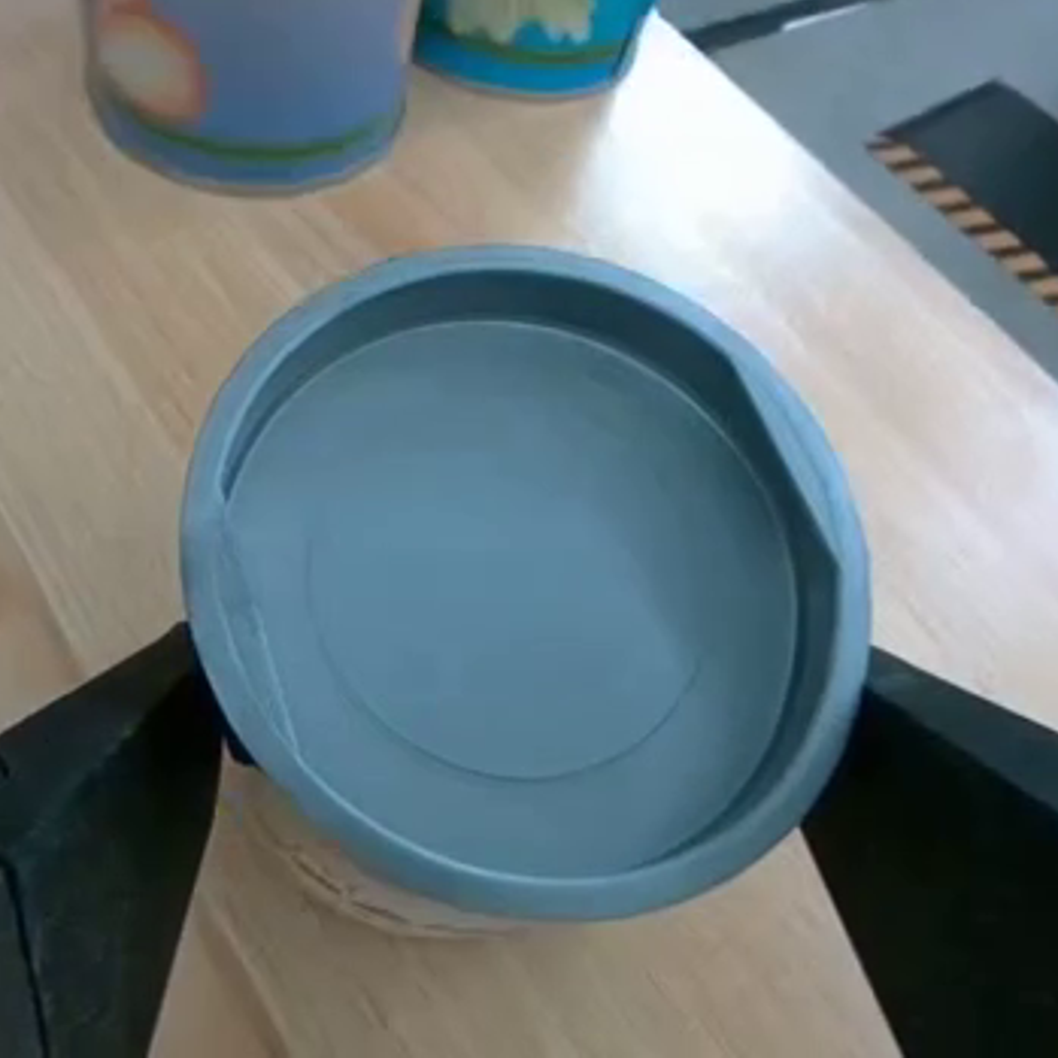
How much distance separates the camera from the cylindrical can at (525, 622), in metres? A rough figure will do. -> ~0.10 m
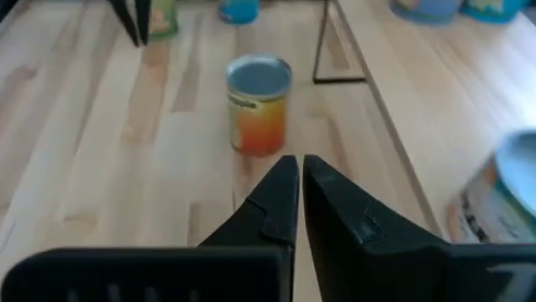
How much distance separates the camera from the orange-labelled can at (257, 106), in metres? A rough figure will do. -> ~0.35 m
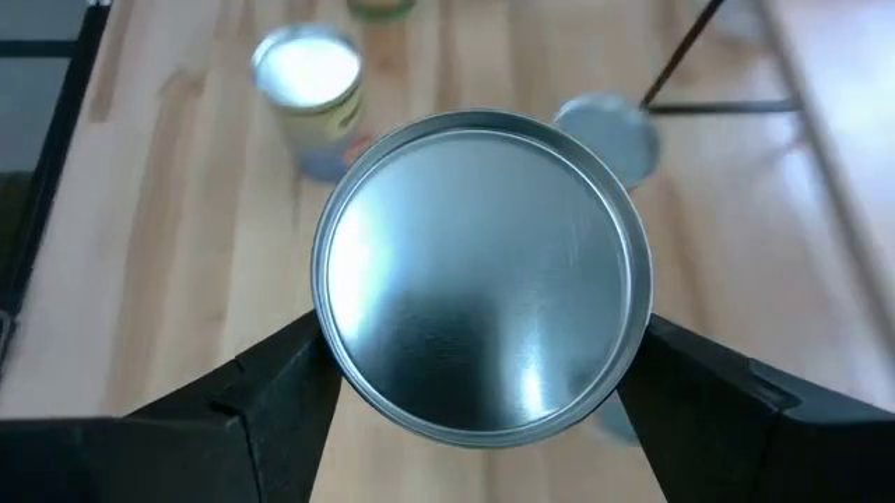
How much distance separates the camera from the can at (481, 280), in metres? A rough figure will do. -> ~0.09 m
